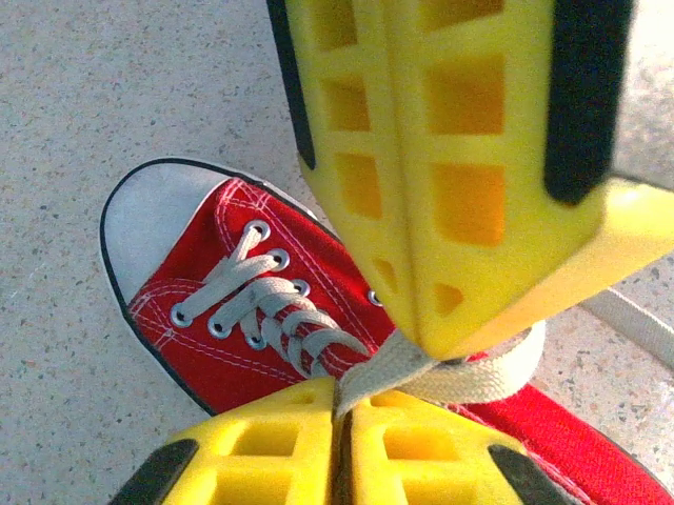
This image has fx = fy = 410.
* **required lateral move for the shoe at (x=223, y=268):** left
* **axial distance tip to the shoe at (x=223, y=268) (millimetres):** 68
